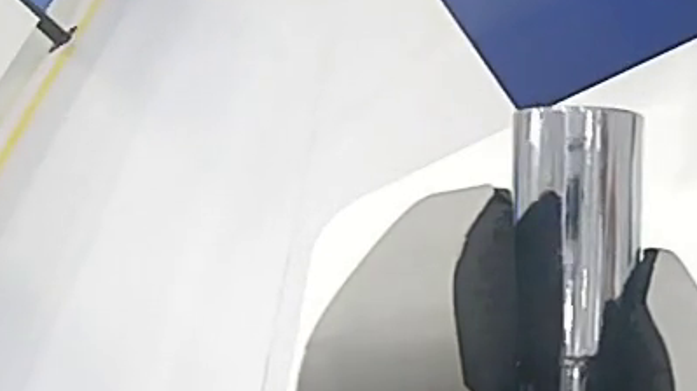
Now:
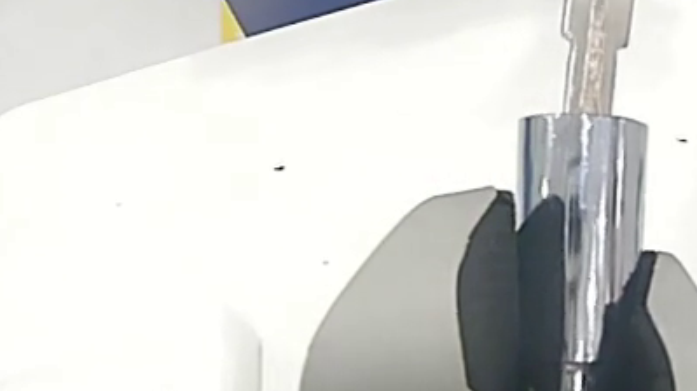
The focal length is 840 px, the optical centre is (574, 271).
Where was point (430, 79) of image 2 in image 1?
[674, 132]
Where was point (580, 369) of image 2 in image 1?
moved
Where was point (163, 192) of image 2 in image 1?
hidden
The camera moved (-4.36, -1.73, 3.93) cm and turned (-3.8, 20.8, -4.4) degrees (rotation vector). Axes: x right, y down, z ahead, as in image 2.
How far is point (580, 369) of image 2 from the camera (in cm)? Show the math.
Same point in image 1: it moved, so can't triangulate
Depth by eye ≈ 11.4 cm
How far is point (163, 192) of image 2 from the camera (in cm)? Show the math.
Same point in image 1: hidden, so can't triangulate
Depth by eye ≈ 53.6 cm
